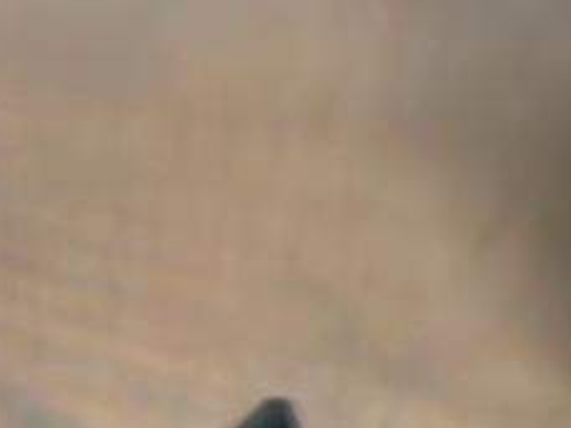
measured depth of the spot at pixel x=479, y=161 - 11.6 inches
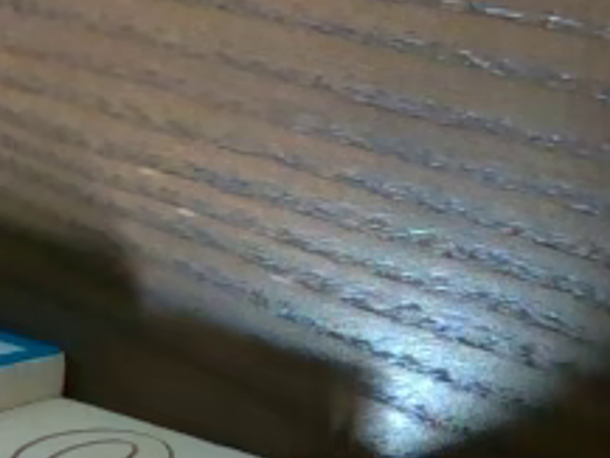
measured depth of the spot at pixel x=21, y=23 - 4.4 inches
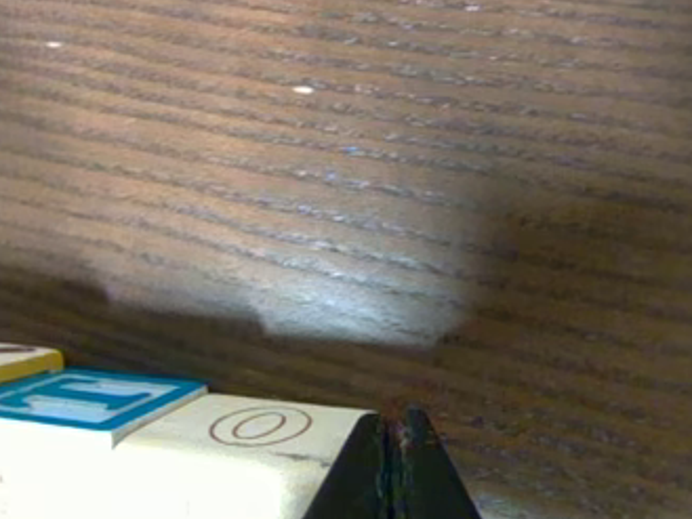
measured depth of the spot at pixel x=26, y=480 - 3.7 inches
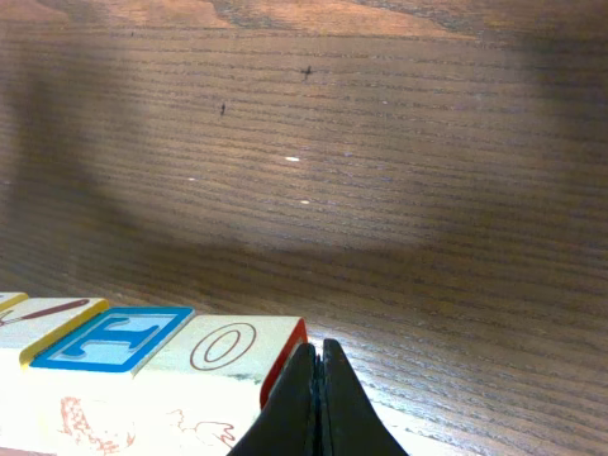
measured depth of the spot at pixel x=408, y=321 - 5.7 inches
